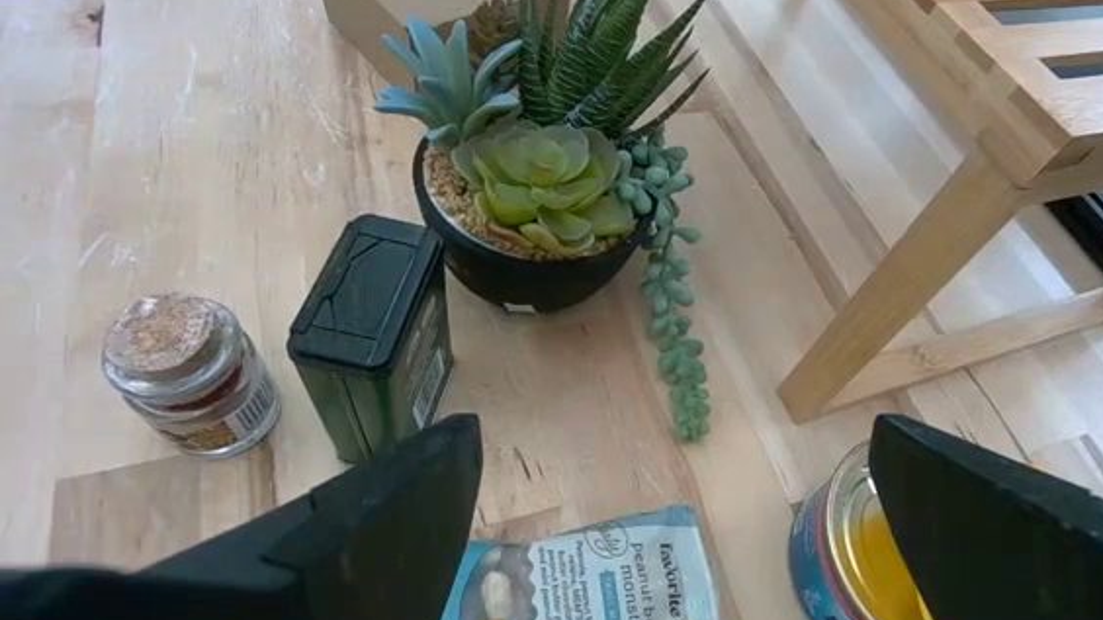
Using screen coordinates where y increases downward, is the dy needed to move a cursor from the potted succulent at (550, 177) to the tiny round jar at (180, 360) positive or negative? Positive
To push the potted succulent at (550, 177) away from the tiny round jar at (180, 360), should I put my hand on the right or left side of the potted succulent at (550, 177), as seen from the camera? Left
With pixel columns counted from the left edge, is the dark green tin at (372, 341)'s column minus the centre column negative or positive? Negative
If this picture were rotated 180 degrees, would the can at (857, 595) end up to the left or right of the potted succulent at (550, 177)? Left
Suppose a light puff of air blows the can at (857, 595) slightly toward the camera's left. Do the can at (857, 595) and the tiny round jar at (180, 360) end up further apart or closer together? Closer together
